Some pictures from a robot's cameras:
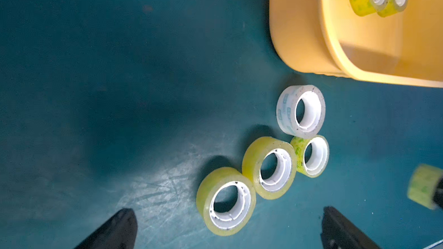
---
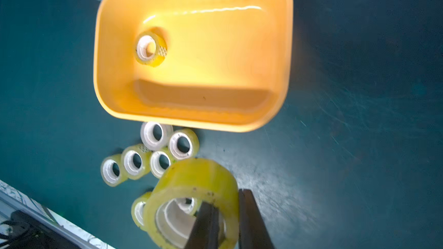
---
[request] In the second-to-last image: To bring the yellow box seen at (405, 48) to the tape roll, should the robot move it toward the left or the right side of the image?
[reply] left
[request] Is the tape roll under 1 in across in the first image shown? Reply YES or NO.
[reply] NO
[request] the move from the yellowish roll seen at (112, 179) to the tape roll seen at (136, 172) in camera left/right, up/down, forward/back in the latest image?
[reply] right by 1.8 in, up by 0.6 in, back by 0.4 in
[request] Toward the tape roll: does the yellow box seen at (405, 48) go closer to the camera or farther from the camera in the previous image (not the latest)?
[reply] closer
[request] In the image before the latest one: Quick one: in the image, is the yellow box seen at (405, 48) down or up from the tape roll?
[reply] up
